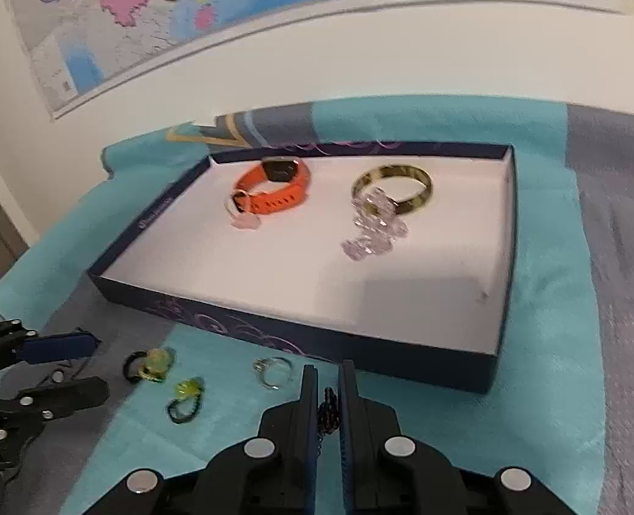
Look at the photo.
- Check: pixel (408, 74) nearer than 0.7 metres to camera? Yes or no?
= Yes.
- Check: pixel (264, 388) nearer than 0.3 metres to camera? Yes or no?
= Yes.
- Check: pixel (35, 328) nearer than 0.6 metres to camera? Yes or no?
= Yes.
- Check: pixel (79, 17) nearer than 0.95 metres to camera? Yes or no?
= Yes.
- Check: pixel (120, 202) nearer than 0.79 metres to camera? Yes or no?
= Yes.
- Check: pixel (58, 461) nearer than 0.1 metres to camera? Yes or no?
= No.
